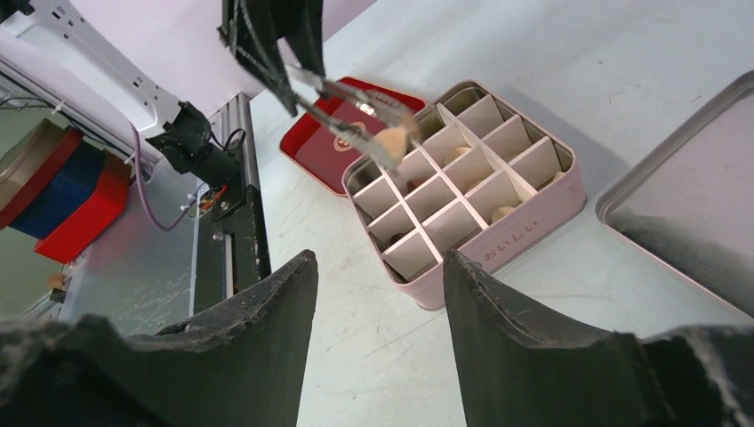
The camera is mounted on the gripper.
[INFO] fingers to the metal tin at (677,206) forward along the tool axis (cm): 11
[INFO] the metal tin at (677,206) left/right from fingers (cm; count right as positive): 23
